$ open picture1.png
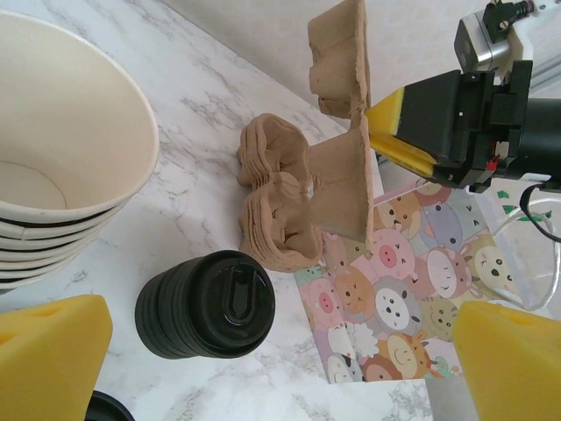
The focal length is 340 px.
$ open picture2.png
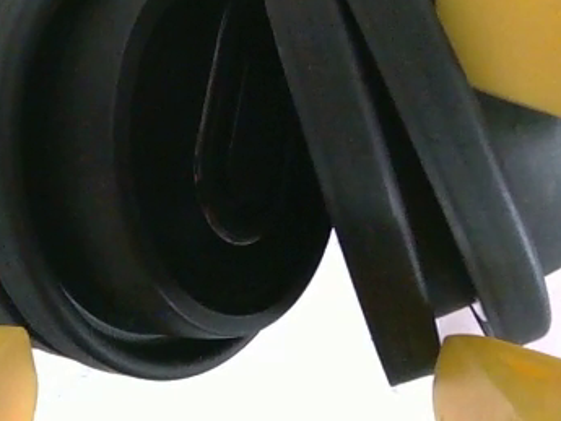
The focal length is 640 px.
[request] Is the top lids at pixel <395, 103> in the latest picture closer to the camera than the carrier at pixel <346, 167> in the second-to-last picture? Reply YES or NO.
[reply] YES.
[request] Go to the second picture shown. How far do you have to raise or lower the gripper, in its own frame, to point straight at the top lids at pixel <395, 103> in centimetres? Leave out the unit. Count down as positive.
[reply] -4.3
